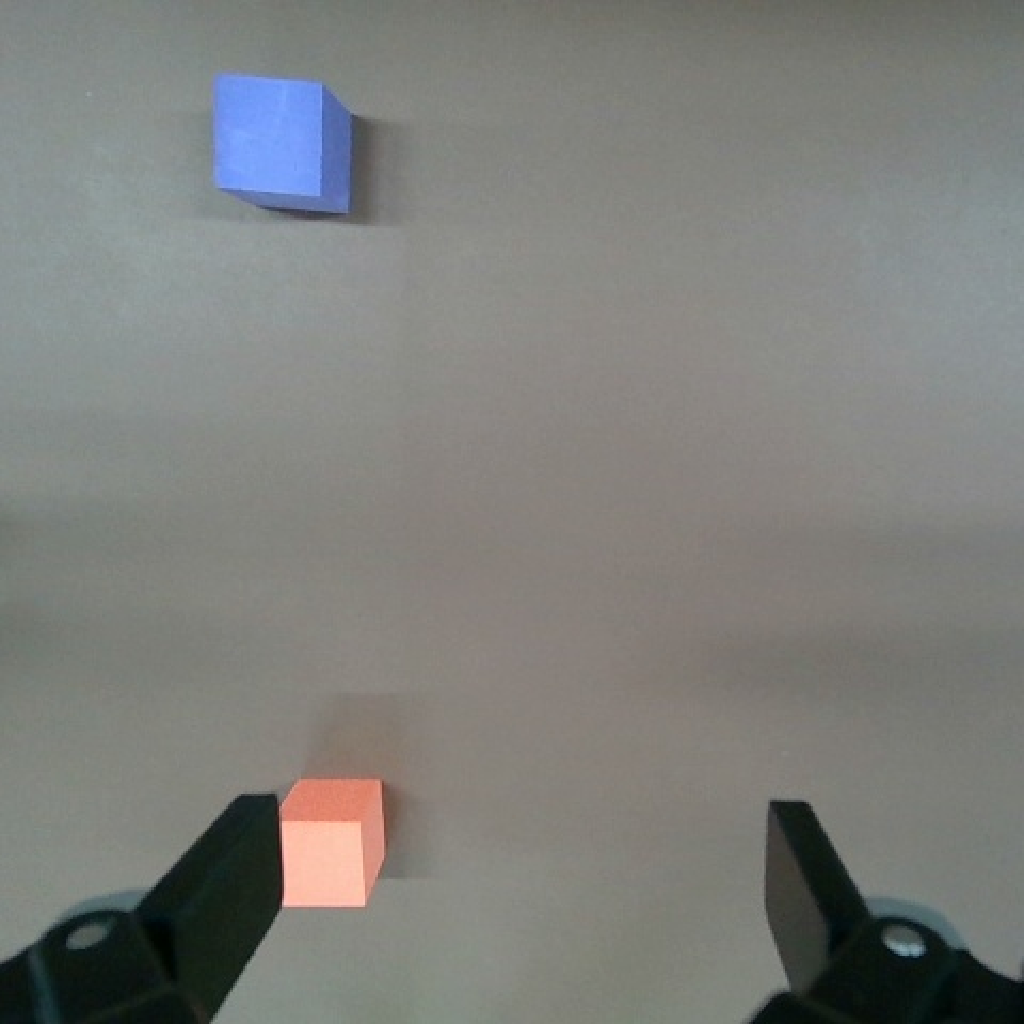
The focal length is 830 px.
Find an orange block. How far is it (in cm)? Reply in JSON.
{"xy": [331, 816], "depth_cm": 55.0}
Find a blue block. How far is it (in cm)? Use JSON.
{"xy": [284, 129], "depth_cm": 45.3}
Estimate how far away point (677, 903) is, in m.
0.621
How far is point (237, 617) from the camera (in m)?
0.569
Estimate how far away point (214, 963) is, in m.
0.126
